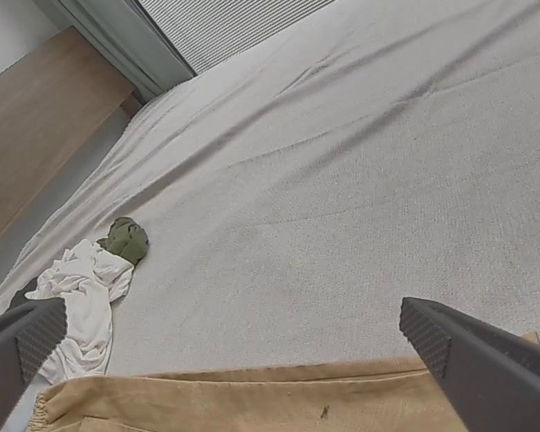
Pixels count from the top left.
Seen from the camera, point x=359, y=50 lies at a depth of 60 centimetres.
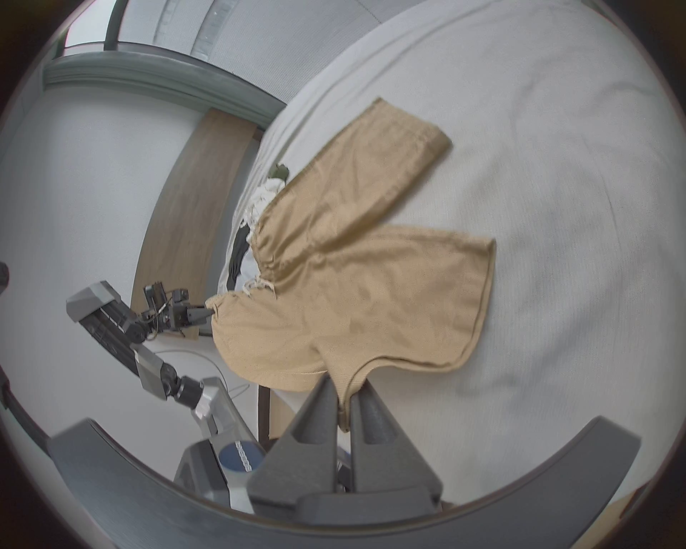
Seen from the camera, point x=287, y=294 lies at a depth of 34 centimetres.
